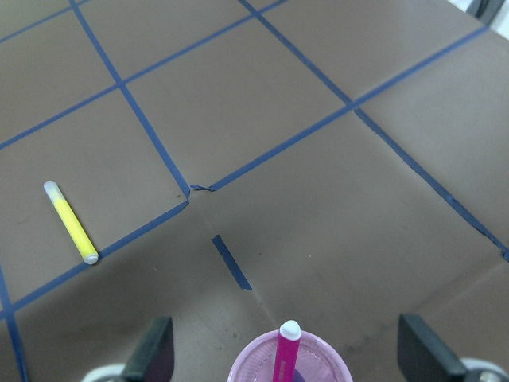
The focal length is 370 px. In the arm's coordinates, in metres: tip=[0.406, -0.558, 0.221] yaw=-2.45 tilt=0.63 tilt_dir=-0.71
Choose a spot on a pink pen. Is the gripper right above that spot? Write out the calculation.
Pink pen: pixel (289, 338)
Spot straight below the gripper: (294, 356)
Offset right in the picture ≈ -0.002 m
Offset up in the picture ≈ 0.010 m
Picture right, in the arm's axes = (cos(yaw), sin(yaw)) = (cos(-2.45), sin(-2.45)) = (-0.770, -0.638)
Picture up, in the arm's axes = (-sin(yaw), cos(yaw)) = (0.638, -0.770)
Move = offset right × picture right + offset up × picture up = -0.002 × (-0.770, -0.638) + 0.010 × (0.638, -0.770) = (0.008, -0.006) m
Goal = tip + move = (0.406, -0.558) + (0.008, -0.006) = (0.414, -0.564) m
Distance to move = √(0.008² + (-0.006)²) = 0.010 m
Lined up (within 0.02 m)? 0.010 < 0.02, so yes
